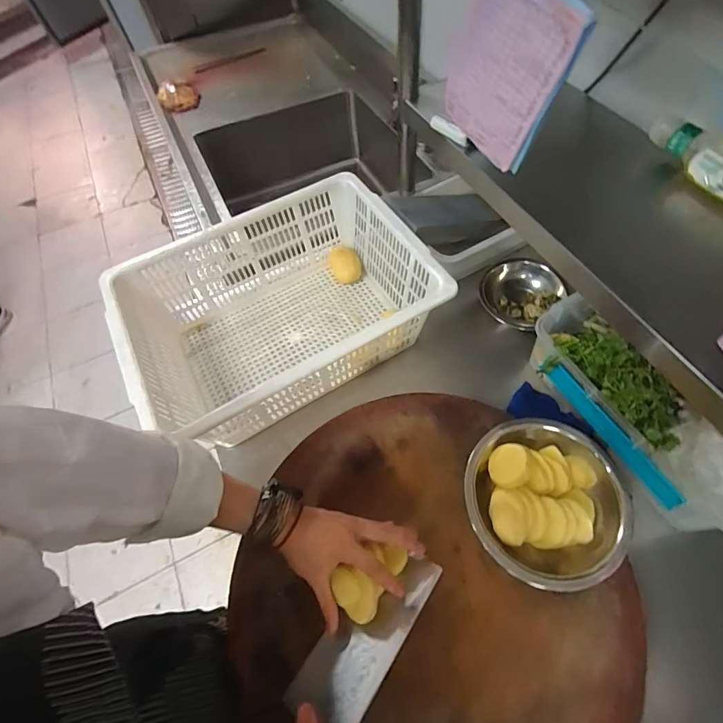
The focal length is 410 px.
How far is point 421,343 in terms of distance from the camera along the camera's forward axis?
2.705ft

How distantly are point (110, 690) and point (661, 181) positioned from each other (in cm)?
83.3

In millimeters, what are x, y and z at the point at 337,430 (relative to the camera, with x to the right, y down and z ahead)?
(-35, 100, 627)

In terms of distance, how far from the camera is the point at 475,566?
522 millimetres

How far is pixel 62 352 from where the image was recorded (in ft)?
6.529

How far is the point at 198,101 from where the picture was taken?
1291 millimetres

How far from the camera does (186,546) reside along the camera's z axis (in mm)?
1376

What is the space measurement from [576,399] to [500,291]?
28.3 centimetres

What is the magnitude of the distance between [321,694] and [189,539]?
104.5 centimetres

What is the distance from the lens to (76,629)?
1.026 ft

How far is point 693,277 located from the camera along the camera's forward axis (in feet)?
1.872

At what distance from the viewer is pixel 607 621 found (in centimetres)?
47.5

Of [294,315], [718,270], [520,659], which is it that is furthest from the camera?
[294,315]

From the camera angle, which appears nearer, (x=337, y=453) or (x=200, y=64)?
(x=337, y=453)

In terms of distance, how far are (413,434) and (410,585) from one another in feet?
0.635

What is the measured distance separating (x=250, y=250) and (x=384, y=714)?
72.1 cm

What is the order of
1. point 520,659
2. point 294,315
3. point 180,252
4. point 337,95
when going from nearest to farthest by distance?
point 520,659 < point 180,252 < point 294,315 < point 337,95

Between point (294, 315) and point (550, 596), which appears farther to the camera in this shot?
point (294, 315)

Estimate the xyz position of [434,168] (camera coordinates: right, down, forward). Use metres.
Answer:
(0.197, -0.522, 1.063)

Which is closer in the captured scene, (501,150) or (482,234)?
(501,150)

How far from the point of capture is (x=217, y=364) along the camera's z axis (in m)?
0.795

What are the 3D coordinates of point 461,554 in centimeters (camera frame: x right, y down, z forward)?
(12.6, 24.0, 53.1)

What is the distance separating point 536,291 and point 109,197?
2415 millimetres
